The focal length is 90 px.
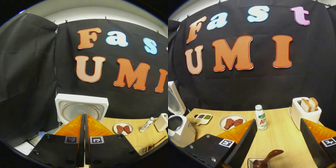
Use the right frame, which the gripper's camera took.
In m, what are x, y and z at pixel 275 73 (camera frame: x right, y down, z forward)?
(0.194, -0.102, 0.723)

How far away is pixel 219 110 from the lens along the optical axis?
2.788 feet

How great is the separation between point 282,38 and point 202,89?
94.8cm

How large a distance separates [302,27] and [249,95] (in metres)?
0.841

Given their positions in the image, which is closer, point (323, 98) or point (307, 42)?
point (307, 42)

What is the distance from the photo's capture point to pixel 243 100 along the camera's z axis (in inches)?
33.38

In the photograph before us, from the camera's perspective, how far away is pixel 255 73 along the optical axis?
74.7cm

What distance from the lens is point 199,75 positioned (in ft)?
2.729

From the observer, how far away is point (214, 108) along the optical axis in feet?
3.101

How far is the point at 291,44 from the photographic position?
62.9 cm

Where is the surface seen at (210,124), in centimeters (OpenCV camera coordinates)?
(-36.9, 36.6, 62.3)

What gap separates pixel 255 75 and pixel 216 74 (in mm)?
361

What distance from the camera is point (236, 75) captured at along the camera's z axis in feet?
2.539

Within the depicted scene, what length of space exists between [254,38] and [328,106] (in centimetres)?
107.0

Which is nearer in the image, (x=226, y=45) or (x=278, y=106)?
(x=226, y=45)

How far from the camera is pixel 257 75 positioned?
0.750m

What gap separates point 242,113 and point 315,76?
0.764 meters

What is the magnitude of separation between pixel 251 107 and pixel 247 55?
533mm

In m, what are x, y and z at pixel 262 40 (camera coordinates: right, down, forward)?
(0.067, -0.388, 0.650)

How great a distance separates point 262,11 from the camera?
1.842 ft
